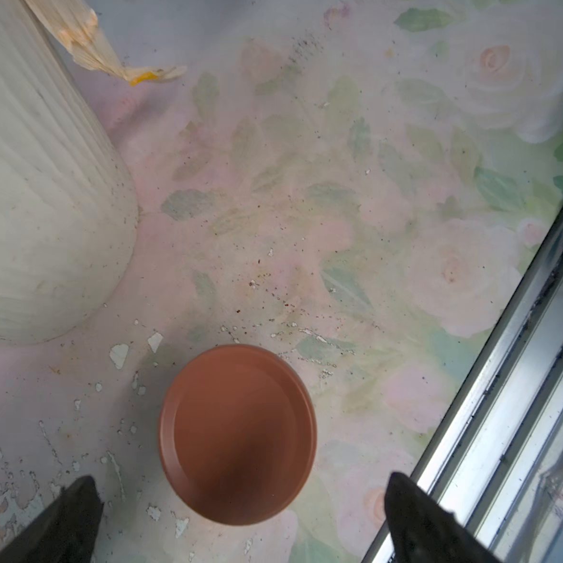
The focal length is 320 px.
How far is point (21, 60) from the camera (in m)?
0.158
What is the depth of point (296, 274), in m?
0.283
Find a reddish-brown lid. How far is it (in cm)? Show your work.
Location: (236, 422)
Edge pixels: (159, 435), (315, 435)
Size in pixels = 315 - 159 = 156 px
Actual size: about 8.2 cm
Depth = focal length * actual size / size in pixels = 320 * 8.2 / 156 = 16.8 cm
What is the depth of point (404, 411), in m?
0.252
